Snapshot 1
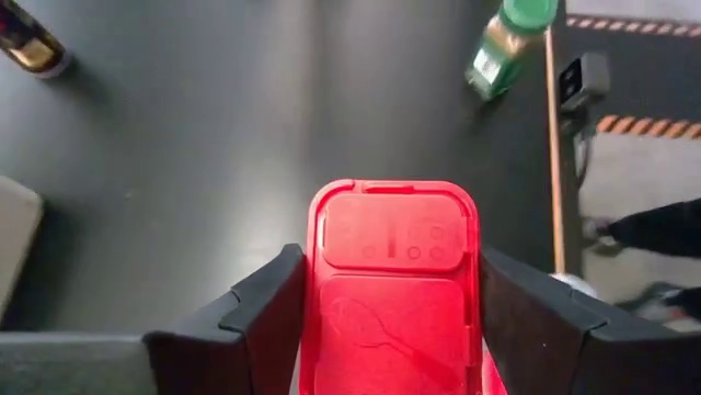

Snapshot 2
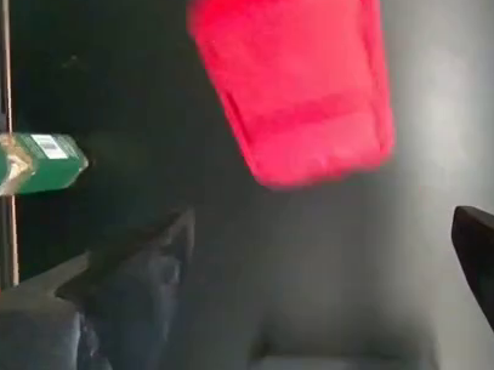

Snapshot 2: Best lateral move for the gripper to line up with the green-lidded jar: left.
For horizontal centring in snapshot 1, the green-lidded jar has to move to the left.
